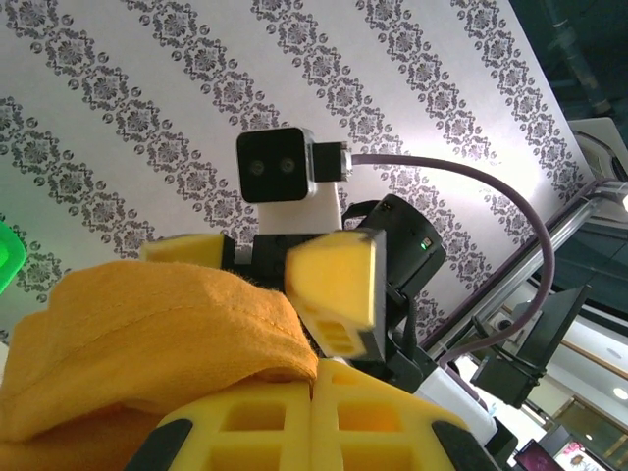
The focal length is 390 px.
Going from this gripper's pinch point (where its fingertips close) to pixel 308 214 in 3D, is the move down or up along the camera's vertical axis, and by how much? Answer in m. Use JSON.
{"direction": "up", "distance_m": 0.048}

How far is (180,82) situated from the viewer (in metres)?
0.566

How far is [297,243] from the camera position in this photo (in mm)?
213

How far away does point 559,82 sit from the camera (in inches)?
96.32

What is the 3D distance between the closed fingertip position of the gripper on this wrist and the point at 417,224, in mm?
202

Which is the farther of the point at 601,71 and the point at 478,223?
the point at 601,71

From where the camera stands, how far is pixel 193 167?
1.963 ft

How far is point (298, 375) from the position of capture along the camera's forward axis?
79 mm

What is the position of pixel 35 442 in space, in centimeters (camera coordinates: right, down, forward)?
(-5.6, 4.2, 7.9)

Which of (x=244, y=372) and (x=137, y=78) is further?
(x=137, y=78)

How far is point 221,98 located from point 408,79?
31.3 cm

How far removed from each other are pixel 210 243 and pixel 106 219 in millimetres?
470

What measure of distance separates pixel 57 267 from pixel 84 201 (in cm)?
11.0

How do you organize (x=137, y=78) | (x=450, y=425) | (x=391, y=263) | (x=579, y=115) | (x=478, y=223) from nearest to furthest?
1. (x=450, y=425)
2. (x=391, y=263)
3. (x=137, y=78)
4. (x=478, y=223)
5. (x=579, y=115)

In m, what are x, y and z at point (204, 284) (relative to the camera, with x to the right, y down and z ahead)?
(-0.022, 0.010, 0.083)

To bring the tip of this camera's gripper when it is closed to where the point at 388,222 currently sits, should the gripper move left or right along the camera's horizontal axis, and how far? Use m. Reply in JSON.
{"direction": "right", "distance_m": 0.057}

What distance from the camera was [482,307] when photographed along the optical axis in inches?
30.08

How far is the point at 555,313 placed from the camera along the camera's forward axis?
678mm

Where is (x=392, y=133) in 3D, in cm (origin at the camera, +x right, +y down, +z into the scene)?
(14.6, -18.0, 66.4)

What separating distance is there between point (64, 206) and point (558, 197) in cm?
90.2

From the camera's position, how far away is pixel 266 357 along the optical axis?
7.6 centimetres

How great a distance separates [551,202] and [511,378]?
0.388 metres

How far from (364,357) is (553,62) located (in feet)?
9.645

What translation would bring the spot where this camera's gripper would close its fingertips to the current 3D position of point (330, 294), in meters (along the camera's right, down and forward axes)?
(0.007, -0.015, 0.039)

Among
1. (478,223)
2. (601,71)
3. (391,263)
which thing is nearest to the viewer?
(391,263)

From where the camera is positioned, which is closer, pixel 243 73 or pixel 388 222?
pixel 388 222

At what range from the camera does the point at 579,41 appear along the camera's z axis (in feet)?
7.331
